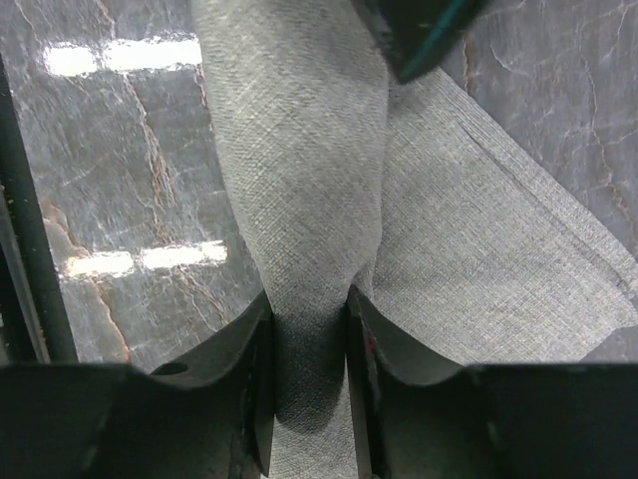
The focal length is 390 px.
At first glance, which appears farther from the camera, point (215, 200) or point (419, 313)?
point (419, 313)

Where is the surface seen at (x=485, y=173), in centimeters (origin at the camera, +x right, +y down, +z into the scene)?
(6.6, -2.6, 15.2)

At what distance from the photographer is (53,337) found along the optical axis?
0.499 ft

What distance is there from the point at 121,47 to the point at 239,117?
0.186 feet

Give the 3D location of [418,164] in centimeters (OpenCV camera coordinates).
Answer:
(3.9, -2.9, 14.9)

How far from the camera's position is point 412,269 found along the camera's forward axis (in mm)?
159

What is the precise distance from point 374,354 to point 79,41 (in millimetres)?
135

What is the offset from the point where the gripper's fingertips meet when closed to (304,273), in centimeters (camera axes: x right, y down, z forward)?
(-0.2, -1.1, -3.3)

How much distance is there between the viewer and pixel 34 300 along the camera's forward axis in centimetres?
14.8

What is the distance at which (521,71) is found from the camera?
0.472ft

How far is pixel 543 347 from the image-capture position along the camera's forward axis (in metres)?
0.175

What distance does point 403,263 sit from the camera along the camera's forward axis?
15.8cm

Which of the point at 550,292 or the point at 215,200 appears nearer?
the point at 215,200

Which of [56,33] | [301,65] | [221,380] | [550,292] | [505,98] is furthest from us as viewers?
[550,292]

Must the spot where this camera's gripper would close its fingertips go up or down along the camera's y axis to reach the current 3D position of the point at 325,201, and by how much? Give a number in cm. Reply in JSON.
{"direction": "up", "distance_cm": 3.2}

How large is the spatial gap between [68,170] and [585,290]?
214mm

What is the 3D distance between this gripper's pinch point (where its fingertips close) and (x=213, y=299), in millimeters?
39

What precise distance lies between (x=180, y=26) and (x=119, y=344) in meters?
0.120

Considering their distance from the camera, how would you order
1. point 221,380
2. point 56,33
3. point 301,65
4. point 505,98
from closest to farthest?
1. point 221,380
2. point 301,65
3. point 56,33
4. point 505,98

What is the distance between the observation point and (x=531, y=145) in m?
0.151

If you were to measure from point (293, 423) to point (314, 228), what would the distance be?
0.062 metres

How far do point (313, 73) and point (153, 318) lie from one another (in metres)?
0.110

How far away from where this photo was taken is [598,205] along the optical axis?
0.527 ft

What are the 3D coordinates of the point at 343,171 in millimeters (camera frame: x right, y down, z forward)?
(8, -20, 114)

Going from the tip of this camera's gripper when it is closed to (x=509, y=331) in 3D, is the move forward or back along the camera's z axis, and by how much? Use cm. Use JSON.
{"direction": "forward", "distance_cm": 2.2}

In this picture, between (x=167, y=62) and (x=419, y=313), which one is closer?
(x=167, y=62)

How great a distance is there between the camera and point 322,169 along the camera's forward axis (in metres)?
0.111
